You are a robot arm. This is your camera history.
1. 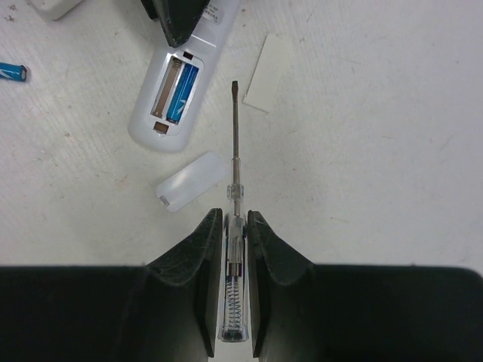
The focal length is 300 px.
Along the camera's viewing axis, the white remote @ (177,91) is 22 cm out.
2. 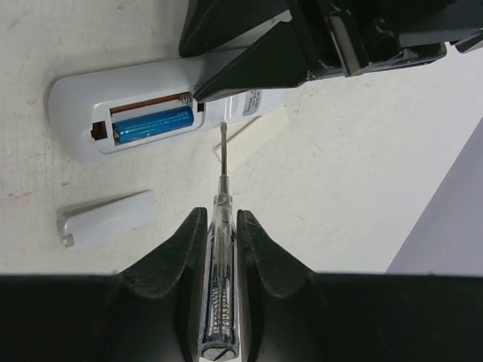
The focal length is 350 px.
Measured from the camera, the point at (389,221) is 52 cm away.
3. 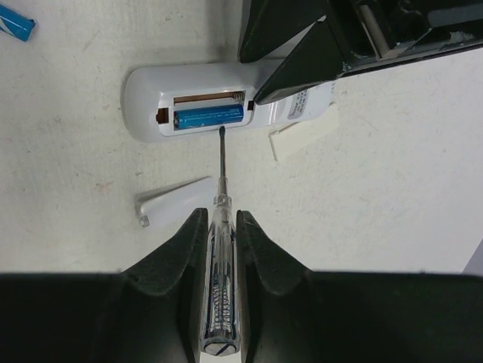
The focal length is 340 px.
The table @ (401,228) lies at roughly 43 cm from the camera.
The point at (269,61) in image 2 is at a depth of 13 cm.
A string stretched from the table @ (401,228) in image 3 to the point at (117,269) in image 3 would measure 34 cm.
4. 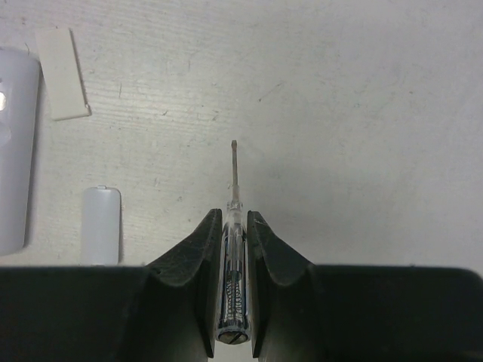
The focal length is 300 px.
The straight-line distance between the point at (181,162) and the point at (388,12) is 19 cm.
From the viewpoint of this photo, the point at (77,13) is 21 cm away.
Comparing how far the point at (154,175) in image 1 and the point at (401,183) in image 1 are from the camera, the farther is the point at (401,183) in image 1.
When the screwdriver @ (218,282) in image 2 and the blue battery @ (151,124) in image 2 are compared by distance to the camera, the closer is the screwdriver.
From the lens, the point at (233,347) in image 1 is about 31 cm away.
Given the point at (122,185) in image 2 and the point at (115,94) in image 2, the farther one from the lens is the point at (122,185) in image 2.
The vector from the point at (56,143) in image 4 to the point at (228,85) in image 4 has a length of 13 cm.
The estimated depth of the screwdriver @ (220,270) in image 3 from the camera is 11 cm.
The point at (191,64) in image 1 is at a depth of 22 cm.
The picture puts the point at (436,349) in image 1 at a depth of 3 cm.
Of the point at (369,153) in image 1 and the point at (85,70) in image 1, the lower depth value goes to the point at (85,70) in image 1.
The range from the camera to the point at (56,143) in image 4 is 21 cm.
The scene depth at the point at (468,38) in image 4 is 23 cm.
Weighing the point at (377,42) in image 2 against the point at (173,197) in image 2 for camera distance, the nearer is the point at (377,42) in image 2.
